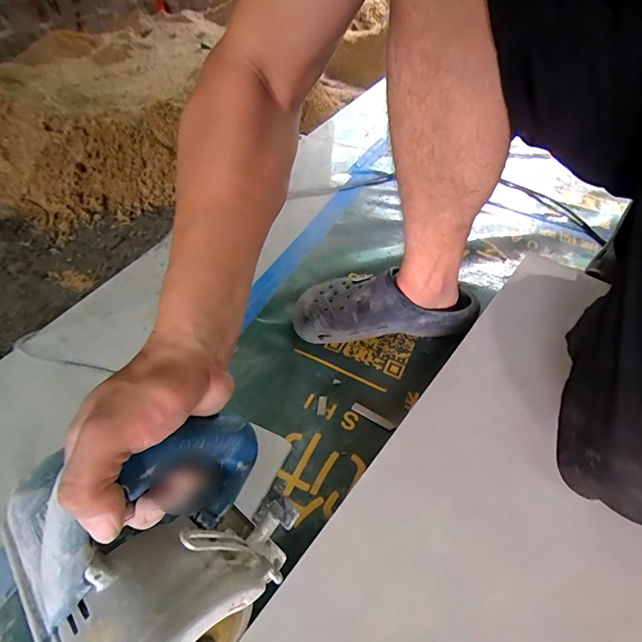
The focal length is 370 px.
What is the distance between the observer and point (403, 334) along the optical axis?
0.54 m

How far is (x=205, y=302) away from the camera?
247 mm

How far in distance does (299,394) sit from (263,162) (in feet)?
0.95

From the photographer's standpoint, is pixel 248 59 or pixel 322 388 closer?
pixel 248 59

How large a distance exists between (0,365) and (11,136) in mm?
642

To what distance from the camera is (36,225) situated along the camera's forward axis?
2.602ft

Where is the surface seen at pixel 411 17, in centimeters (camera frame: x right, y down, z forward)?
(6.0, -20.2, 24.8)

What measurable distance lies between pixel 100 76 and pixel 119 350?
1.06 m

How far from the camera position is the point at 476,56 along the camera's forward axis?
0.25 meters

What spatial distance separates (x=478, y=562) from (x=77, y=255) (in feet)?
2.67

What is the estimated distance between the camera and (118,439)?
19.1 cm

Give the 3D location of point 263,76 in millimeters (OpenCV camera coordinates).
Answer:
(-42, -178, 271)

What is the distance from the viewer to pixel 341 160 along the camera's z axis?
51.58 inches

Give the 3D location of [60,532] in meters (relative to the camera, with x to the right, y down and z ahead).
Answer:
(-0.138, 0.112, 0.197)

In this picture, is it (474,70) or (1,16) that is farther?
(1,16)

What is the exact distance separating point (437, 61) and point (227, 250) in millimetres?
200

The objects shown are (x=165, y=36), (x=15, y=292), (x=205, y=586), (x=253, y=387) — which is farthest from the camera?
(x=165, y=36)

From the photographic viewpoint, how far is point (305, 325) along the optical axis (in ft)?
1.68

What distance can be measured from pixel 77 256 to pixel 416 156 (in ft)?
2.24

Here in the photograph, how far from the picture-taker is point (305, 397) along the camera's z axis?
0.47m

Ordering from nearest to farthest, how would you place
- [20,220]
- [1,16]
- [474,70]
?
[474,70], [20,220], [1,16]

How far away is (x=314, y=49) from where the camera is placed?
25.6 centimetres

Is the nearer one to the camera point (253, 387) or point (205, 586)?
point (205, 586)
